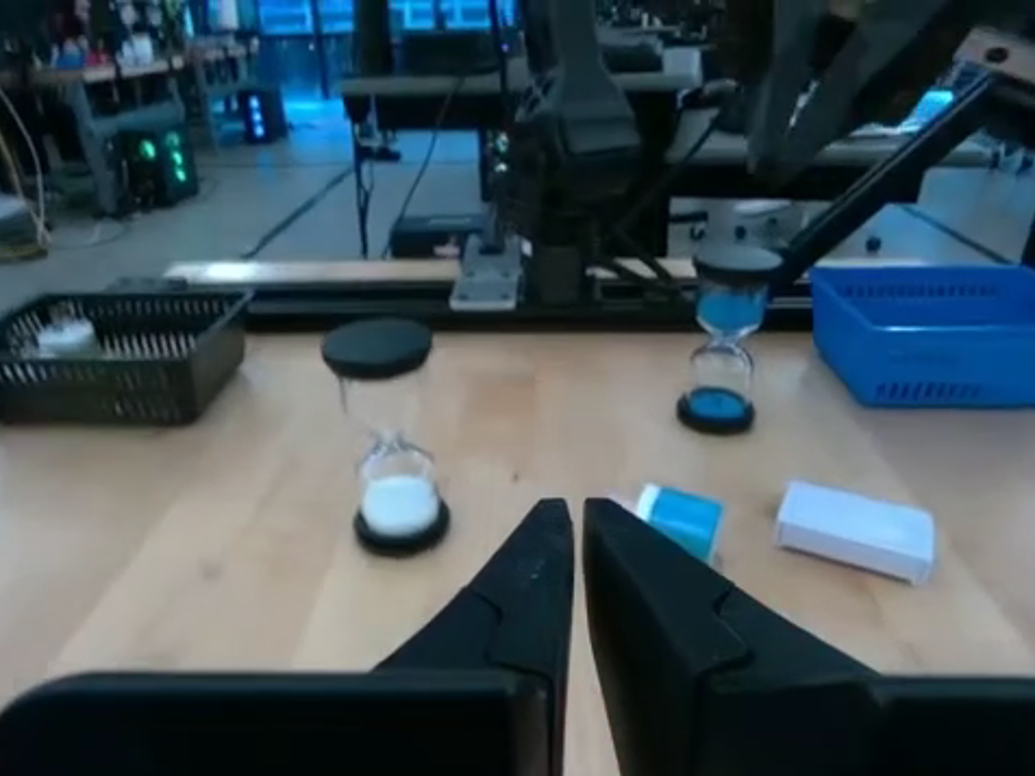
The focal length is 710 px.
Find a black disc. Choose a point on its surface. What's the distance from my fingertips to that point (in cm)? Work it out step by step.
Where the fingertips would meet: at (571, 522), depth ≈ 11.0 cm
Black disc: at (714, 409), depth ≈ 40.7 cm
Forward = object depth - fingertip depth = 40.7 - 11.0 = 29.7 cm
Right of the fingertips ≈ 11.0 cm
Down from the fingertips ≈ -1.3 cm
Distance = √(forward² + right² + down²) = √(29.7² + 11.0² + (-1.3)²) = 31.7 cm
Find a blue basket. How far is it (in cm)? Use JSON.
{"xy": [938, 335], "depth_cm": 38.7}
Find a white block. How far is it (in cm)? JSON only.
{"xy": [851, 529], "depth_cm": 30.3}
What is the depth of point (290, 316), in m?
0.542
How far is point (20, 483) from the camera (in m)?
0.378
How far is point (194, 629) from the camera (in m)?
0.284
